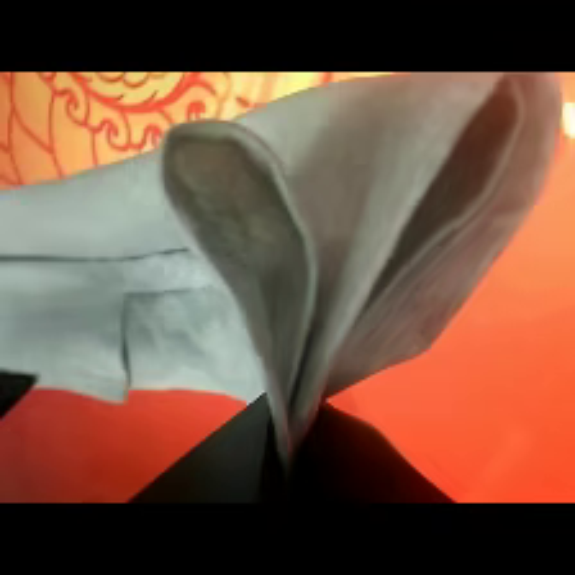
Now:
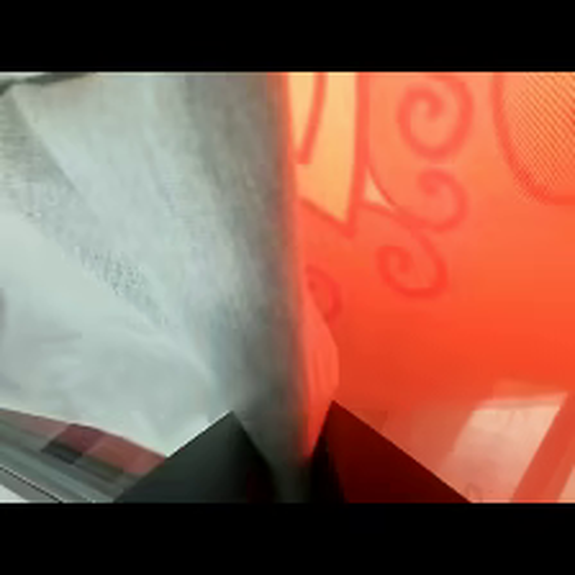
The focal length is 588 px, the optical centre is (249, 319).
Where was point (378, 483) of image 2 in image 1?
on the gripper
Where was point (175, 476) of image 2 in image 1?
on the gripper
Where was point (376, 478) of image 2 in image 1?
on the gripper
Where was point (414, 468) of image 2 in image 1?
on the gripper
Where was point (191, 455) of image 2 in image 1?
on the gripper
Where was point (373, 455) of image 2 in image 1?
on the gripper
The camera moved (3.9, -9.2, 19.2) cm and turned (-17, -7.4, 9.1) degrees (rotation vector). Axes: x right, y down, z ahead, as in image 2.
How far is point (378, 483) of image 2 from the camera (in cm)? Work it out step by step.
Match in image 1: it moves with the camera, so can't triangulate
Depth by eye ≈ 11.1 cm
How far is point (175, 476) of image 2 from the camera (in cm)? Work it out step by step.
Match in image 1: it moves with the camera, so can't triangulate
Depth by eye ≈ 11.2 cm
